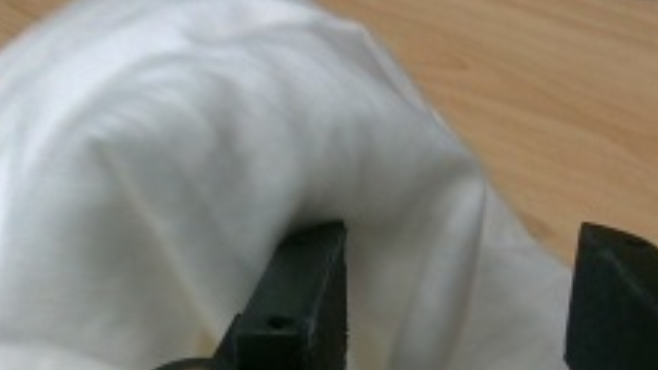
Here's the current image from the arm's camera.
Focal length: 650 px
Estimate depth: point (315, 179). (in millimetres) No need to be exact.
~111 mm
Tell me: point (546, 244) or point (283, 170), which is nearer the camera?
point (283, 170)
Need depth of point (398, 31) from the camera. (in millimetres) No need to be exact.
~299 mm
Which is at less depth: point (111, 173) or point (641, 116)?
point (111, 173)
